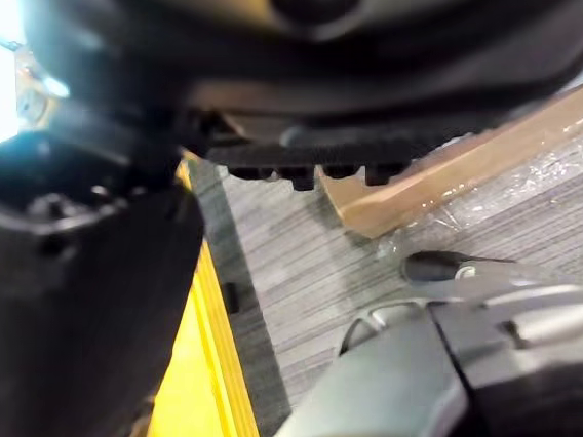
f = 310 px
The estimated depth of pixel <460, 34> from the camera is 4.4cm.
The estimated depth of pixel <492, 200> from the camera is 56.8cm.
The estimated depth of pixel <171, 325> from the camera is 6.0cm.
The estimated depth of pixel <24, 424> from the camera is 3.8cm.
